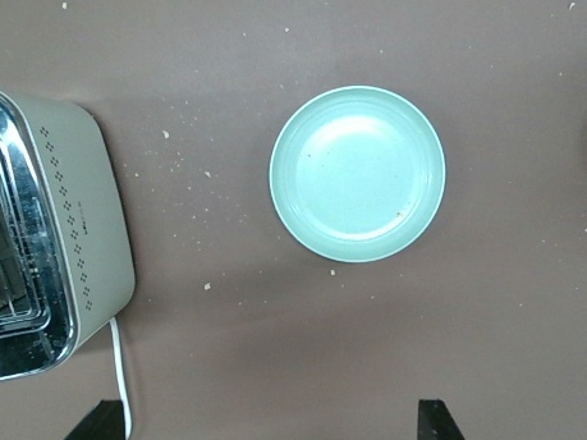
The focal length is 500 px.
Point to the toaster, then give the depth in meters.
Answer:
[83, 205], 0.470 meters

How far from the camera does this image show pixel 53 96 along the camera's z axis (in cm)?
56.7

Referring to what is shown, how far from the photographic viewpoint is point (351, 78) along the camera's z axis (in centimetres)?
56.4

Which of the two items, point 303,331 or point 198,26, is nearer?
point 198,26

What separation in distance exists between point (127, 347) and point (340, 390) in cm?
26.9

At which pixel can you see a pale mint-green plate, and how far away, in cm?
[360, 174], 57.3 cm

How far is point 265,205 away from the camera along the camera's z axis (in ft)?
1.92

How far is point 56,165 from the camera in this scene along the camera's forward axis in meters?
0.44

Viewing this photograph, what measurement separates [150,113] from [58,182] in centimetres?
16.9

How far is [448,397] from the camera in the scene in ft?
2.03

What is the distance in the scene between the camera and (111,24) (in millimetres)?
556

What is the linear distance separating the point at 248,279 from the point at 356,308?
0.14 m

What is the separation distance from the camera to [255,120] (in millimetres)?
571

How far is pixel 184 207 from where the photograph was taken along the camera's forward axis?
0.58 meters

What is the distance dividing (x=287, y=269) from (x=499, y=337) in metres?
0.28

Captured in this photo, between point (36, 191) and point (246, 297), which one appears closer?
point (36, 191)

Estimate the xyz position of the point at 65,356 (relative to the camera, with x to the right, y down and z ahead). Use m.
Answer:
(-0.196, 0.117, 0.428)

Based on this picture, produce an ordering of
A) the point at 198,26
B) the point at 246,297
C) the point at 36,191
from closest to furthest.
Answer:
the point at 36,191 → the point at 198,26 → the point at 246,297

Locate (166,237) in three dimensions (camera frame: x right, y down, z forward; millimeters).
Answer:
(-150, 20, 590)
